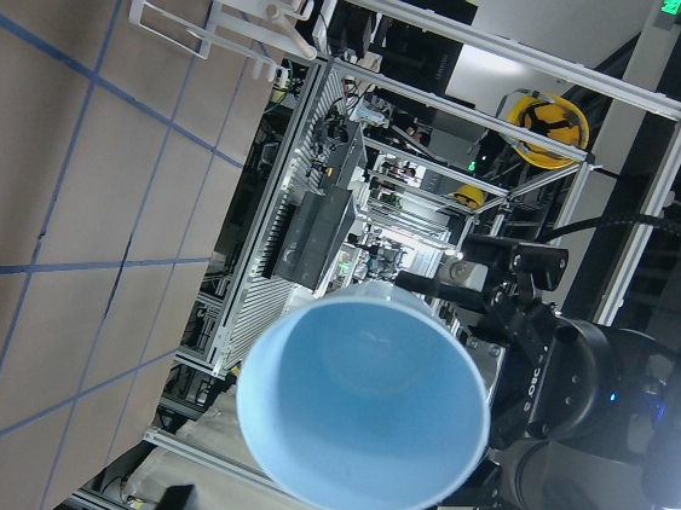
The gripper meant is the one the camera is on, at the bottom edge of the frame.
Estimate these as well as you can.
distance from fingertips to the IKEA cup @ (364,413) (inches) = 4.7
